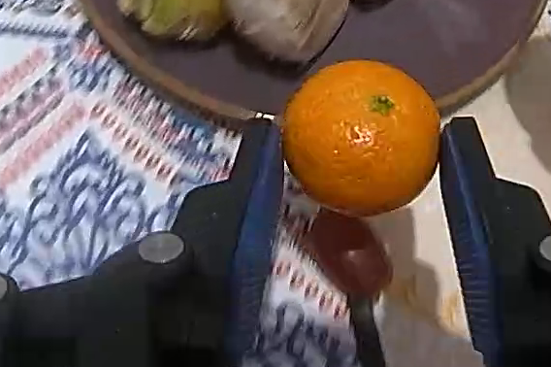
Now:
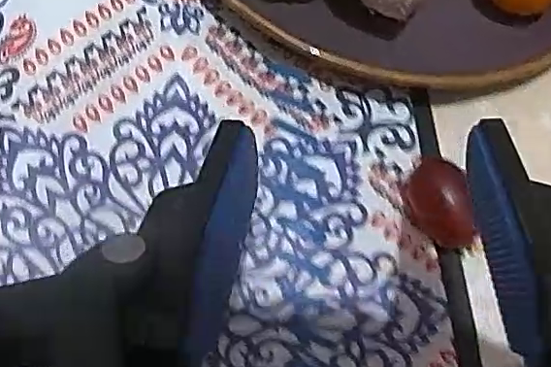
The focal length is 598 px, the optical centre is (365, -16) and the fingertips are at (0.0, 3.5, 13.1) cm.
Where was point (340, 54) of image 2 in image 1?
[238, 104]
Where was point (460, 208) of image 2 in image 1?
[363, 259]
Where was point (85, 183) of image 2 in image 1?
[7, 241]
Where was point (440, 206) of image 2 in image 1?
[344, 257]
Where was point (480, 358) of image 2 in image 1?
out of view
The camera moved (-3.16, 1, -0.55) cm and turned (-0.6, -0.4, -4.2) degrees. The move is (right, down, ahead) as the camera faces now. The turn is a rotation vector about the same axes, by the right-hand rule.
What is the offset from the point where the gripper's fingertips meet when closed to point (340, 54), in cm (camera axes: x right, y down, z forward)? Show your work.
Match in image 1: (238, 104)
Lens distortion: small
With the camera's turn undone = (238, 104) rotated by (0.6, 0.4, 4.2) degrees = (234, 88)
Disparity in x = 234 - 340 = -106 px
Pixels from centre = 234 - 365 = -131 px
Depth = (focal length × move right - pixels from centre × move ahead) / disparity = (598 × (-3.16) - (-131) × (-0.55)) / (-106) = (-1889.68 - 72.05) / (-106) = -1961.73 / (-106) = 18.5 cm
Right of the camera = (x - centre x) × depth / focal length = (340 - 365) × 18.5 / 598 = -0.8 cm
Down from the camera = (y - centre y) × depth / focal length = (54 - (-16)) × 18.5 / 598 = 2.2 cm
Offset = (right, down, depth) - fingertips = (-0.8, 2.2, 18.5) - (0.0, 3.5, 13.1) = (-0.8, -1.3, 5.4) cm
Between the fingers? no
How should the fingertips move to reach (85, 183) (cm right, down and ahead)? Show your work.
Match in image 1: (7, 241)
Lens distortion: too large to triangulate
Depth ≈ 14.8 cm
Right of the camera ≈ -7.9 cm
Down from the camera ≈ 5.6 cm
Offset = (right, down, depth) - fingertips = (-7.9, 5.6, 14.8) - (0.0, 3.5, 13.1) = (-7.9, 2.1, 1.7) cm
Between the fingers? no
